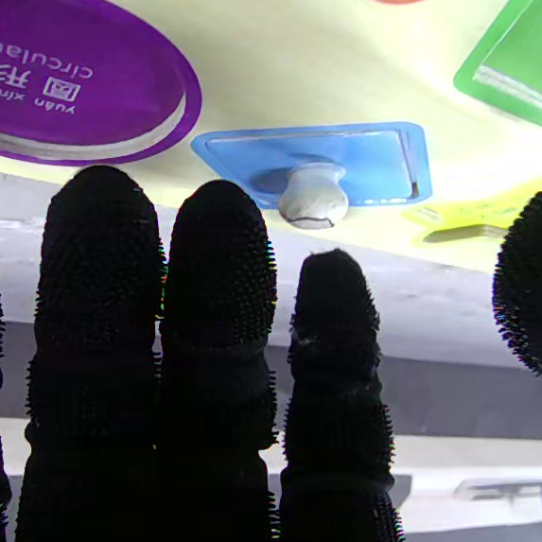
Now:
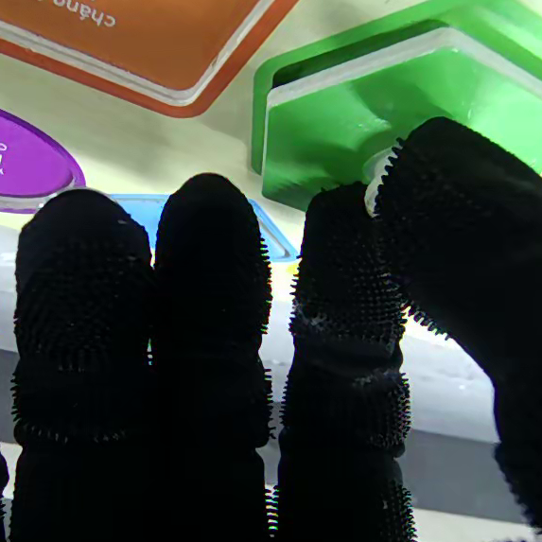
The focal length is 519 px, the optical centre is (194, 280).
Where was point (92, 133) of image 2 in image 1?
[227, 43]
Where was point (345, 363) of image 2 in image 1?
moved
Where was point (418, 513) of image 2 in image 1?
[428, 440]
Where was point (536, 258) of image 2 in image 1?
on the gripper
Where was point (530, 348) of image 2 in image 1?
on the gripper
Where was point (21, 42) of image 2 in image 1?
out of view
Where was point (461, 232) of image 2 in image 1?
on the gripper
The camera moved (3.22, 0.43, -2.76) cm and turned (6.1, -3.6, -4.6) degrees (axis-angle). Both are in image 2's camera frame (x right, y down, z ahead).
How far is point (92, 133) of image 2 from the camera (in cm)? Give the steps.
In image 1: (227, 43)
Lens distortion: small
Without the rotation = (227, 43) rotated by (-6.1, 3.6, 4.6) degrees = (274, 110)
Disparity in x = 274 - 92 = 182 px
Pixels from centre = 274 - 194 = 80 px
Depth = (focal length * move right - pixels from centre * move ahead) / disparity = (519 * 3.22 - 80 * (-2.76)) / 182 = (1671.18 - (-220.8)) / 182 = 1891.98 / 182 = 10.4 cm
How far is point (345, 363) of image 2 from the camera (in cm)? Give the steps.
In image 1: it moved, so can't triangulate
Depth by eye ~ 10.7 cm
